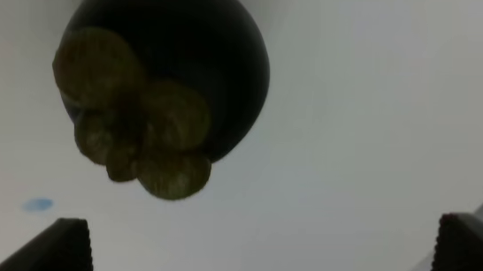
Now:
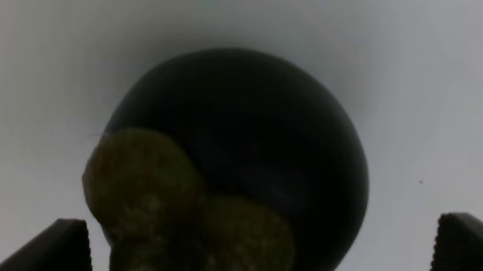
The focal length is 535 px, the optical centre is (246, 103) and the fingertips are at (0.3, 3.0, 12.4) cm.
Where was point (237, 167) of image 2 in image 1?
[172, 60]
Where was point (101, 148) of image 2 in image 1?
[67, 42]
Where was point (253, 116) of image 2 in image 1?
[184, 23]
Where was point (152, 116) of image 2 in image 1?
[104, 19]
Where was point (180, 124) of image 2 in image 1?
[128, 26]
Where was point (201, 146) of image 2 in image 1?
[145, 44]
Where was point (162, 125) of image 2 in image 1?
[115, 26]
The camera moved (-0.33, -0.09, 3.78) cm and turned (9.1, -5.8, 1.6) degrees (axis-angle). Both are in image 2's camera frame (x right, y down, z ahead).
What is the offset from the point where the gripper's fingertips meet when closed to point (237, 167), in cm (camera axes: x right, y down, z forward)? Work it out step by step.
In image 1: (172, 60)
Lens distortion: small
Without the rotation = (172, 60) rotated by (-9.1, 5.8, -1.6) degrees = (227, 147)
Shift in y = 147 − 167 = -20 px
Pixels from centre = 147 − 103 = 44 px
Depth = (focal length × move down − pixels from centre × move ahead) ÷ shift = (535 × (-0.09) − 44 × 3.78) ÷ (-20) = (-48.15 − 166.32) ÷ (-20) = -214.47 ÷ (-20) = 10.7 cm
Right of the camera = (x − centre x) × depth ÷ focal length = (237 − 246) × 10.7 ÷ 535 = -0.2 cm
Down from the camera = (y − centre y) × depth ÷ focal length = (167 − 103) × 10.7 ÷ 535 = 1.3 cm
Offset = (right, down, depth) − fingertips = (-0.2, 1.3, 10.7) − (0.3, 3.0, 12.4) = (-0.5, -1.7, -1.7) cm
Would closing now pinch that exact spot? no
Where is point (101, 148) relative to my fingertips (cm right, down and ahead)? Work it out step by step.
In image 1: (67, 42)
Lens distortion: small
Without the rotation = (67, 42) rotated by (-9.1, 5.8, -1.6) degrees = (126, 132)
Shift in x = 126 − 101 = 25 px
Pixels from centre = 126 − 246 = -120 px
Depth = (focal length × move right − pixels from centre × move ahead) ÷ shift = (535 × (-0.33) − (-120) × 3.78) ÷ 25 = (-176.55 − (-453.6)) ÷ 25 = 277.05 ÷ 25 = 11.1 cm
Right of the camera = (x − centre x) × depth ÷ focal length = (101 − 246) × 11.1 ÷ 535 = -3.0 cm
Down from the camera = (y − centre y) × depth ÷ focal length = (148 − 103) × 11.1 ÷ 535 = 0.9 cm
Offset = (right, down, depth) − fingertips = (-3.0, 0.9, 11.1) − (0.3, 3.0, 12.4) = (-3.3, -2.1, -1.3) cm
Would closing now pinch that exact spot? no
